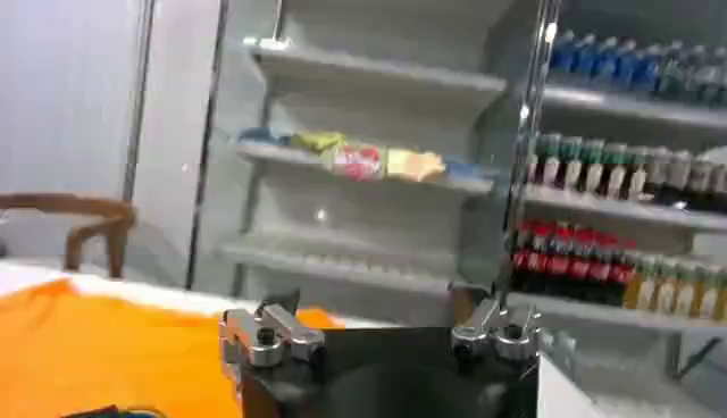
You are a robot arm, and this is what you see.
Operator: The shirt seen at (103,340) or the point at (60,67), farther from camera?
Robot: the point at (60,67)
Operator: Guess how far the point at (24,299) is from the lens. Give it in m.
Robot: Looks like 0.421 m.
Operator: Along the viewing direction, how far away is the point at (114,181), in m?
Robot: Depth: 1.972 m.
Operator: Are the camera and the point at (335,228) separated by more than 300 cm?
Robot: No
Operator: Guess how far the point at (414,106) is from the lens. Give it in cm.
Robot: Roughly 136.5 cm from the viewpoint.
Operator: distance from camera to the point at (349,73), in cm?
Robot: Roughly 124.7 cm from the viewpoint.
